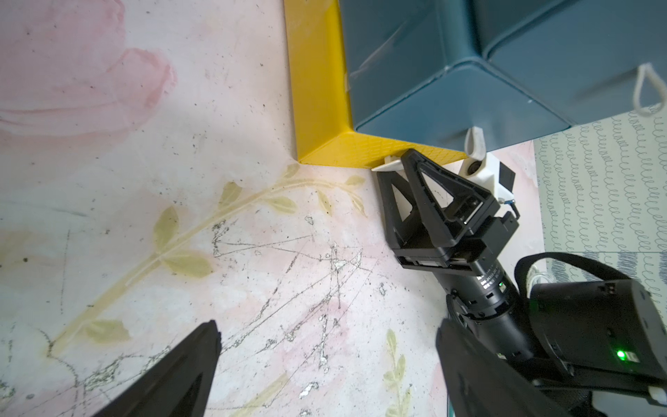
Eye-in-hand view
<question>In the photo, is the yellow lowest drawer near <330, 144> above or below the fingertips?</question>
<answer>Above.</answer>
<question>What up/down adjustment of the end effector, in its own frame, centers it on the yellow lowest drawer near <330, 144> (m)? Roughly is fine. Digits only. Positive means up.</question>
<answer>0.05</answer>
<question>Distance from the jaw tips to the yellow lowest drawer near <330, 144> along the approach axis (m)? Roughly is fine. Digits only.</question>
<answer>0.11</answer>
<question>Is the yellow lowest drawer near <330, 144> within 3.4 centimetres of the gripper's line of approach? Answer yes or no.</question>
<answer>No.</answer>
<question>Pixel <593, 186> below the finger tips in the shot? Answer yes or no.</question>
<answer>No.</answer>
